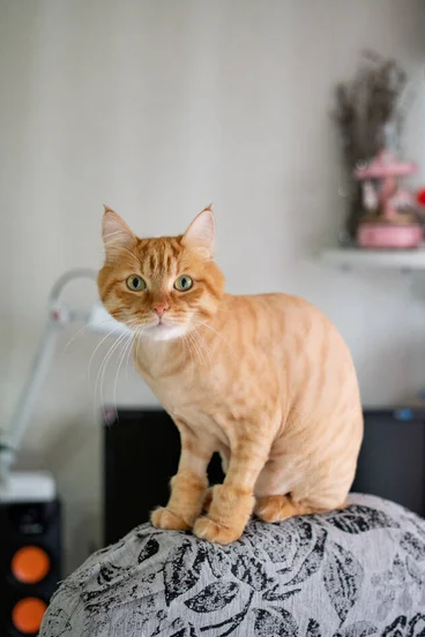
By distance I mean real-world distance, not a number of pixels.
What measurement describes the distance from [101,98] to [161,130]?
8.2 inches

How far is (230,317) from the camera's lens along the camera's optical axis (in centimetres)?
99

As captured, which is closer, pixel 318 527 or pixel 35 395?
pixel 318 527

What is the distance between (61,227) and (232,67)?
74 centimetres

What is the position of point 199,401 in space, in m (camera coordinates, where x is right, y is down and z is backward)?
(-0.02, 0.10, -0.96)

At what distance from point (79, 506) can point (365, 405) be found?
101 cm

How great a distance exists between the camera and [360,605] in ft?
3.33

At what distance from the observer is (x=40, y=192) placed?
260 cm

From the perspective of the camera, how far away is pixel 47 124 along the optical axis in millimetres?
2591

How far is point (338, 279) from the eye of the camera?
2.77 meters

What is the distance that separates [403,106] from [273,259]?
0.67 meters

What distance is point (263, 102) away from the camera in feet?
8.80

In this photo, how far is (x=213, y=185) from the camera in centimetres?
267

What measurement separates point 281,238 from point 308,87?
19.5 inches

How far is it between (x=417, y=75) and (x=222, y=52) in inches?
26.2

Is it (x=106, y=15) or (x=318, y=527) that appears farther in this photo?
(x=106, y=15)

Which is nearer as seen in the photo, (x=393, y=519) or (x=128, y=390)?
(x=393, y=519)

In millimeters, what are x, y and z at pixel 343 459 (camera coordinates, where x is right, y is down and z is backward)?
(166, 180, -1062)

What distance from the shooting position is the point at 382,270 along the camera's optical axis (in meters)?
2.81

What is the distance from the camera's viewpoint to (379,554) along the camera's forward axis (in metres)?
1.06

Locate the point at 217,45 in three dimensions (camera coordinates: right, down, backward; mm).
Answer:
(16, -863, -2652)
